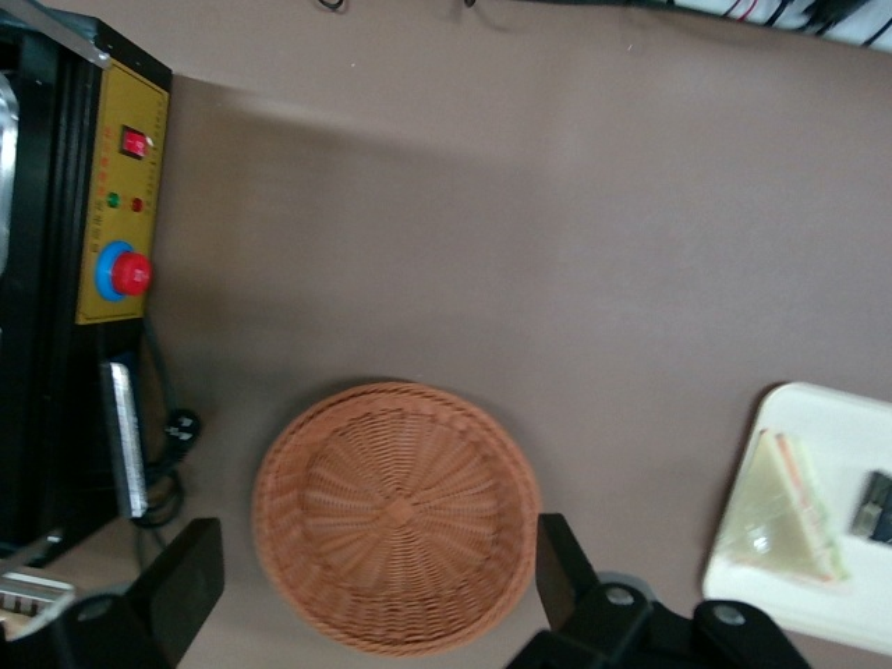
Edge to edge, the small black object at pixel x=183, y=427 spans 4 cm.
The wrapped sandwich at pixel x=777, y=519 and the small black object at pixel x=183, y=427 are 65 cm apart.
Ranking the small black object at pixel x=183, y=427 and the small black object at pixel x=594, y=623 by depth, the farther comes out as the small black object at pixel x=183, y=427.
